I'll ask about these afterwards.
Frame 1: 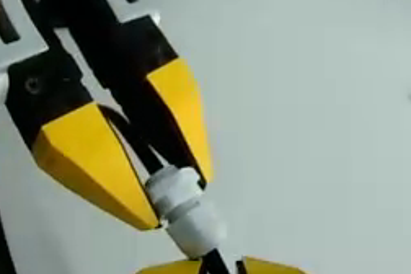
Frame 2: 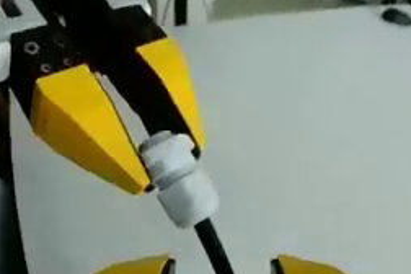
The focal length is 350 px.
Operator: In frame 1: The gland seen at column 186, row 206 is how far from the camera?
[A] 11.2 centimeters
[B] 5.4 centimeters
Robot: A
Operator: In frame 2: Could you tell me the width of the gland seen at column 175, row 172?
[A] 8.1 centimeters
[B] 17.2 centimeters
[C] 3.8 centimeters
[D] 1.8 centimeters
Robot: D
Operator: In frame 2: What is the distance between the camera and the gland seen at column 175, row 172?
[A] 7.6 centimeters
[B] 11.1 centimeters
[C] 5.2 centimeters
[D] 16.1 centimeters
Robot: B
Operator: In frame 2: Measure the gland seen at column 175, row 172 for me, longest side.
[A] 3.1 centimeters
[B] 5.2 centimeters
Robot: A
